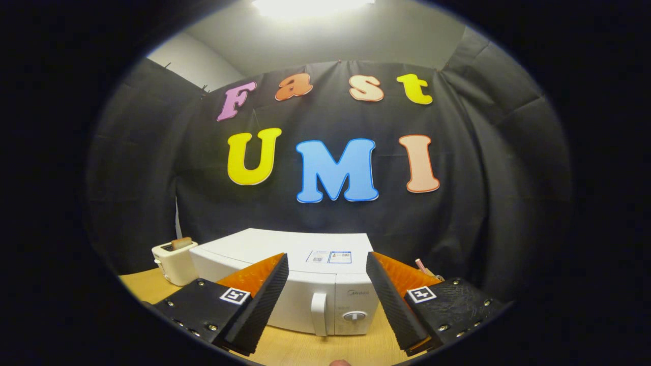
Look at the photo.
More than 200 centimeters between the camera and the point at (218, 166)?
no
